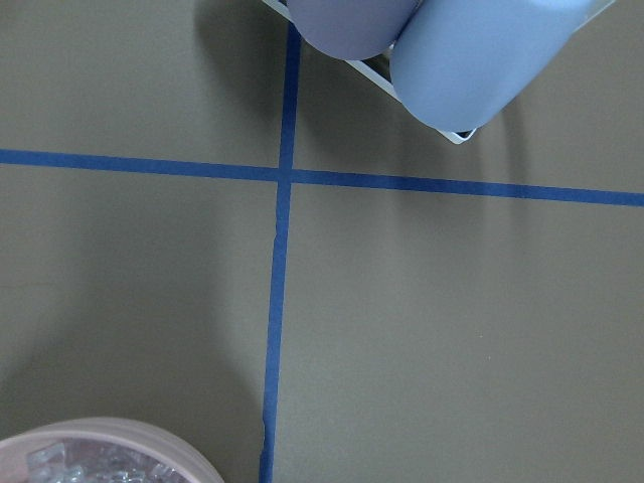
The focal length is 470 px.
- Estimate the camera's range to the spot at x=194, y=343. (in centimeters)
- Approx. 34.1 centimeters
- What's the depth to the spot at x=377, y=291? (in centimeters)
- Approx. 35.0 centimeters
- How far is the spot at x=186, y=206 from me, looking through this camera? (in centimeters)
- Approx. 34.0 centimeters
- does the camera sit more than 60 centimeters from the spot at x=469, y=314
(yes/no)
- No
